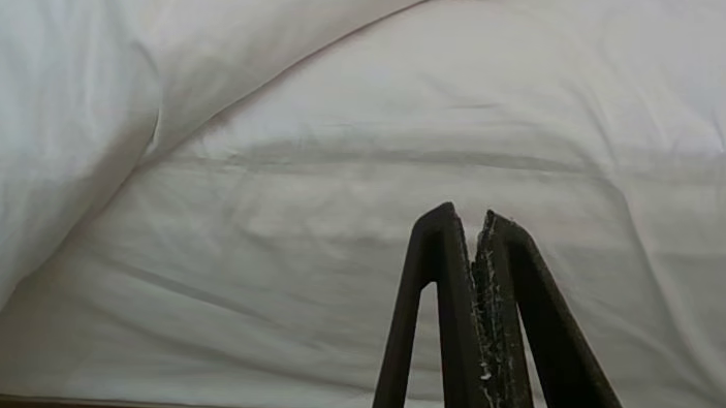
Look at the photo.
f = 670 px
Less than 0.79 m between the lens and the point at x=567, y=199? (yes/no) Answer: yes
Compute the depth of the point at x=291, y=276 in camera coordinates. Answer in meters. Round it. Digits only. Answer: 0.43
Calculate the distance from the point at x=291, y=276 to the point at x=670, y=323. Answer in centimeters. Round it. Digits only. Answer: 24
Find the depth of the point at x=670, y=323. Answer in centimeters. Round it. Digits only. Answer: 38
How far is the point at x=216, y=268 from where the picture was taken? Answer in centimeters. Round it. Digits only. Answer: 44
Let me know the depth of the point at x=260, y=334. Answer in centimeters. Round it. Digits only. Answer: 46
